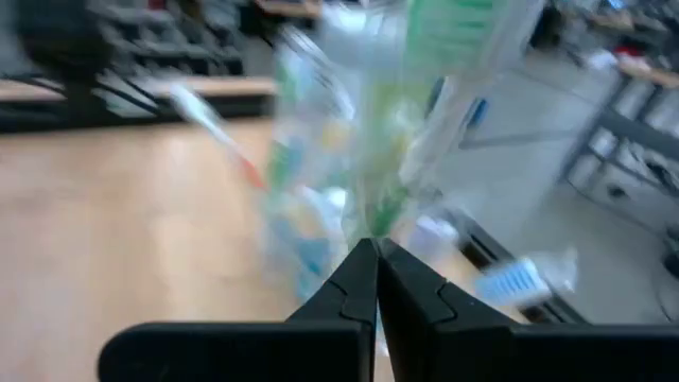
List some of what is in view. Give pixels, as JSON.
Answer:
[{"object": "clear wrapper", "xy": [425, 117]}, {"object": "wrapped green toothbrush", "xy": [384, 216]}]

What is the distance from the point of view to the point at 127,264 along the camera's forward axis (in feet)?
0.998

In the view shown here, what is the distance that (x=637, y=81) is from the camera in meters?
2.022

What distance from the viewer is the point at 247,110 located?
56.4cm

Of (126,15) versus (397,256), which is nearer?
(397,256)

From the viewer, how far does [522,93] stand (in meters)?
3.968

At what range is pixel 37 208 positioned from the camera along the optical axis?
33.7 centimetres

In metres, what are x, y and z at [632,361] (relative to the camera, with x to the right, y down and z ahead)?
(0.030, 0.017, 0.036)

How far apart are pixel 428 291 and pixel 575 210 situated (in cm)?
248.4

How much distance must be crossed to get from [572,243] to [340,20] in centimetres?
203.7

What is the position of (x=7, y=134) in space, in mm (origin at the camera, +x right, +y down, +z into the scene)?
(-414, -73, 424)

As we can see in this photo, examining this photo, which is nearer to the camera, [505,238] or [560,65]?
[505,238]

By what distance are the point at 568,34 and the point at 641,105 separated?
322.6 centimetres

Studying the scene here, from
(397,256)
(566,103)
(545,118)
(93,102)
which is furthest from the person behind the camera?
(566,103)

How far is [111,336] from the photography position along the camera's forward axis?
0.826 feet

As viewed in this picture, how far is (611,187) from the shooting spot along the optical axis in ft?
7.979

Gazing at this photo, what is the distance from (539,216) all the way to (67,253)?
2183 millimetres

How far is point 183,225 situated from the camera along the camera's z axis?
1.159 feet
